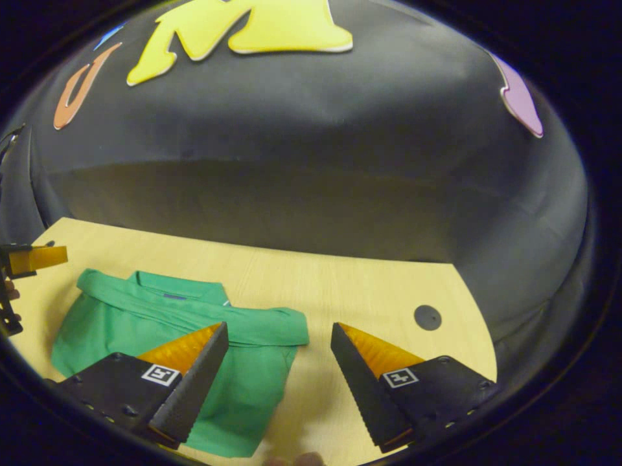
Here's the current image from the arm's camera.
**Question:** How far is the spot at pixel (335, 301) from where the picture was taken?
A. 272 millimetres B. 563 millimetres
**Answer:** A

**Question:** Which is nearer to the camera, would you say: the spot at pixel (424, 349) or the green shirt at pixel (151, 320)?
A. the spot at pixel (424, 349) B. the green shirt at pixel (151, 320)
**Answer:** B

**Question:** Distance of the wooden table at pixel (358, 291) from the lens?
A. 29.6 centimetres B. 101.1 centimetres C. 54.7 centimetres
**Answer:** A

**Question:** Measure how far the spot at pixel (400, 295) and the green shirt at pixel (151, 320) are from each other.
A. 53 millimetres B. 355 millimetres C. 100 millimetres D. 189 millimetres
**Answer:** B

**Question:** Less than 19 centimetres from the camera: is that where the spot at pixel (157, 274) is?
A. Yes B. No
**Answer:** B

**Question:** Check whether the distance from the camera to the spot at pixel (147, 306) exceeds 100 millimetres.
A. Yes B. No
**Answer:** A

